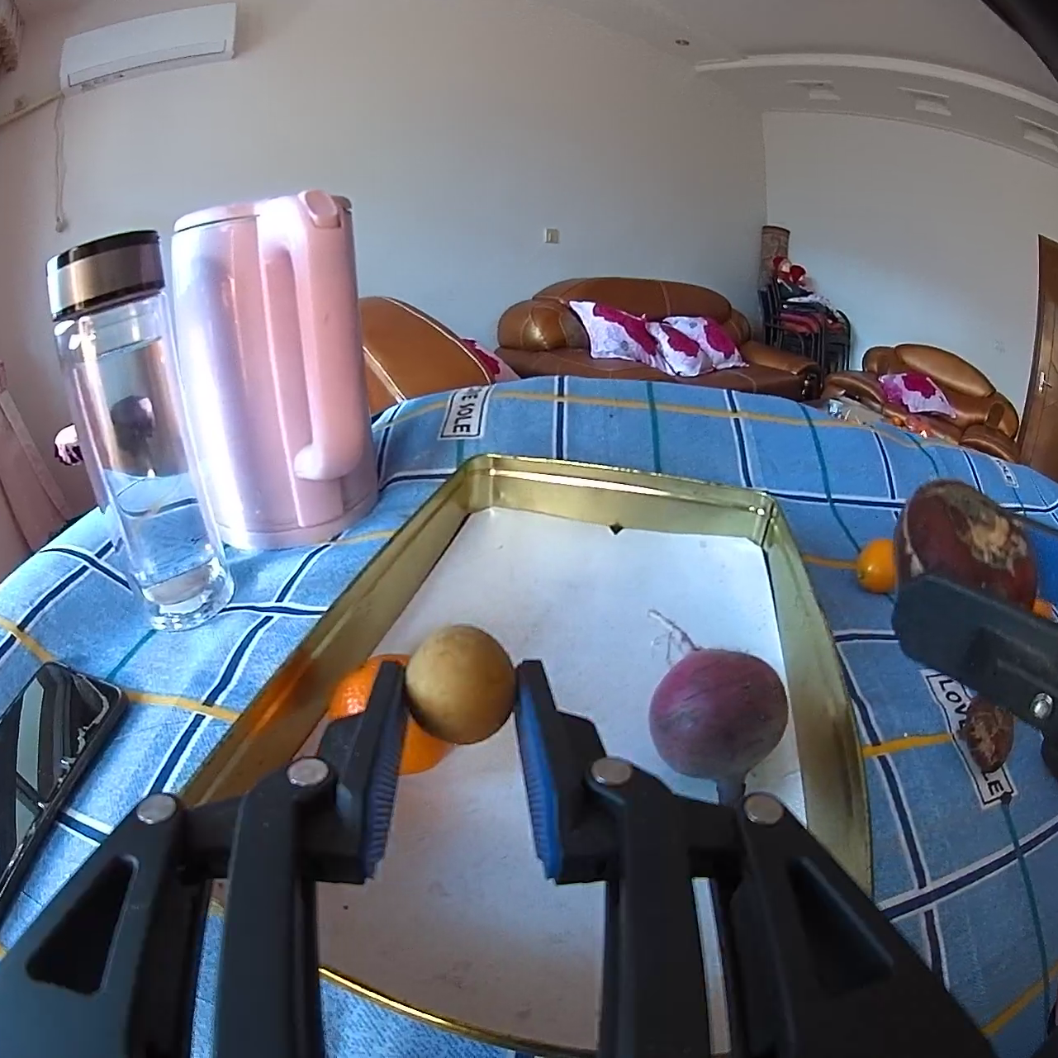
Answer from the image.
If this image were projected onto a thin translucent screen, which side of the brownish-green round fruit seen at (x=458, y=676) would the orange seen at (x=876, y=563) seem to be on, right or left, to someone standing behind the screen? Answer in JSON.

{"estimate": "left"}

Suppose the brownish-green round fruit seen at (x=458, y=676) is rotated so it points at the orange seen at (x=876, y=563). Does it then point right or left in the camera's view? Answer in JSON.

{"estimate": "right"}

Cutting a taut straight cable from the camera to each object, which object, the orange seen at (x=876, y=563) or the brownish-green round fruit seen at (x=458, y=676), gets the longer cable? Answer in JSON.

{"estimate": "the orange"}

